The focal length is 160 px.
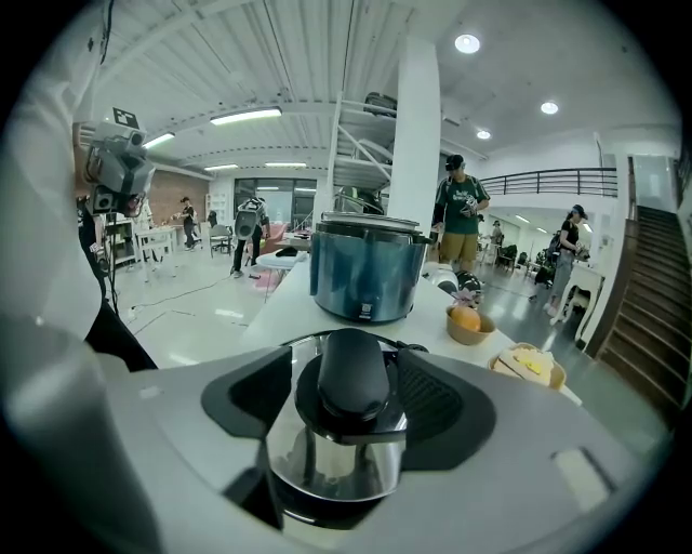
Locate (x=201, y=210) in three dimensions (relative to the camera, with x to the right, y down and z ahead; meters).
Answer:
(-5.788, -2.493, 5.081)

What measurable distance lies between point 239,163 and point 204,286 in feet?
15.51

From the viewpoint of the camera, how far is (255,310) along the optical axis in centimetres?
166.9

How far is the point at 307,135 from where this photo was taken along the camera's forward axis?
3141 millimetres

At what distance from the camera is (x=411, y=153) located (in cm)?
88.5

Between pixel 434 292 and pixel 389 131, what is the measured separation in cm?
150.1

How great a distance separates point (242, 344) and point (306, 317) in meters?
0.14

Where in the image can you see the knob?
(349, 372)

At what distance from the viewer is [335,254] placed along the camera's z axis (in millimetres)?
298

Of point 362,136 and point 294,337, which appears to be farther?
point 362,136

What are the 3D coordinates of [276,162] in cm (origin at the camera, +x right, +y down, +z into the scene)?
(-215.1, -339.9, 429.5)

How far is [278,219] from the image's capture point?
19.178 ft

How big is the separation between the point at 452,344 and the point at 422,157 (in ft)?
3.66

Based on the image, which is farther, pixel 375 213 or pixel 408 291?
pixel 375 213

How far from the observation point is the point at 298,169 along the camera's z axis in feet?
16.69

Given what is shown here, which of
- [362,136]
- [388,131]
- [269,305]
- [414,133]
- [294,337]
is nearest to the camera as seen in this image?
[294,337]

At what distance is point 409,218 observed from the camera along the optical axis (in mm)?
1000

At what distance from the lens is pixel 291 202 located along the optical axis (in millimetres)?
5617
